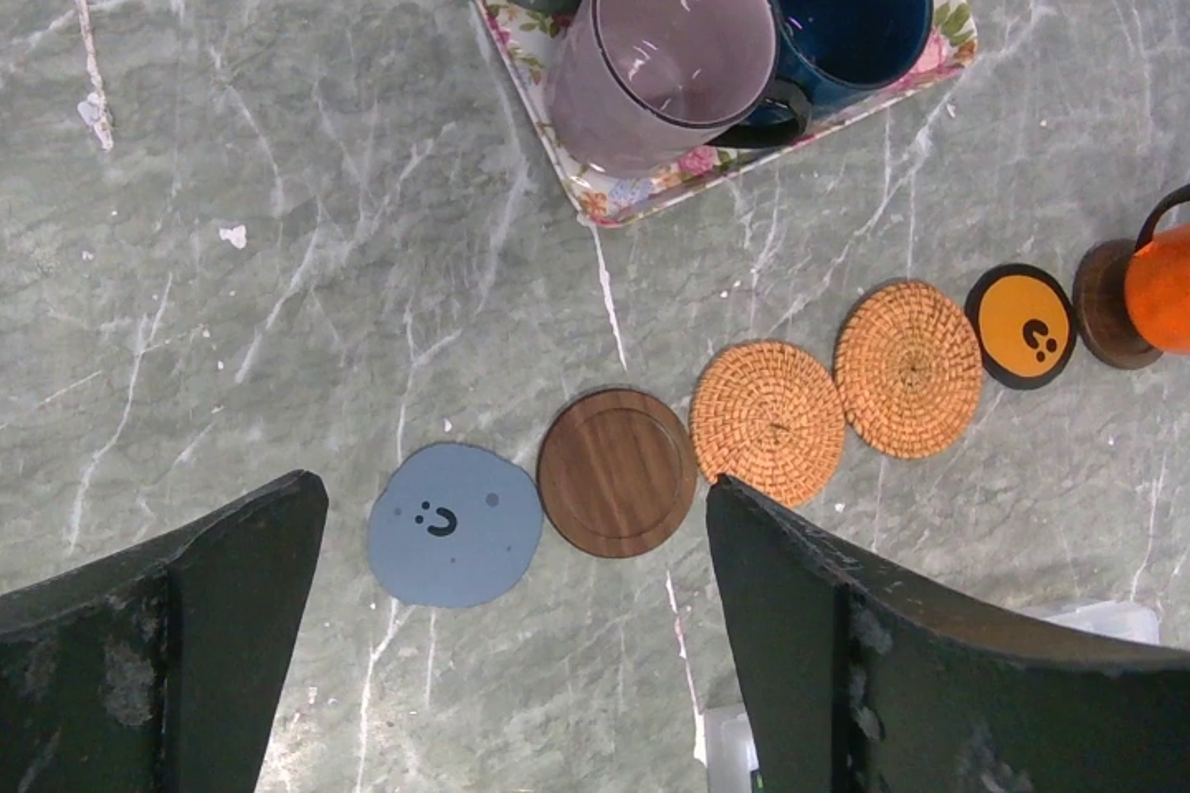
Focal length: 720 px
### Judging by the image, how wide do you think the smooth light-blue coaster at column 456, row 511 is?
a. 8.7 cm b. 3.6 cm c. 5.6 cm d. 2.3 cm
a. 8.7 cm

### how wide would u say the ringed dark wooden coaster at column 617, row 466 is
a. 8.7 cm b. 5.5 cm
a. 8.7 cm

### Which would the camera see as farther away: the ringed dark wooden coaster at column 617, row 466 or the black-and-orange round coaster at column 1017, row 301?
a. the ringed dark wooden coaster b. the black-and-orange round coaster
b. the black-and-orange round coaster

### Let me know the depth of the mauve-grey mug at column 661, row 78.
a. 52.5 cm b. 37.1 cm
b. 37.1 cm

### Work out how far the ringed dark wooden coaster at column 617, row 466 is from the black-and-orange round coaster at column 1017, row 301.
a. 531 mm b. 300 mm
b. 300 mm

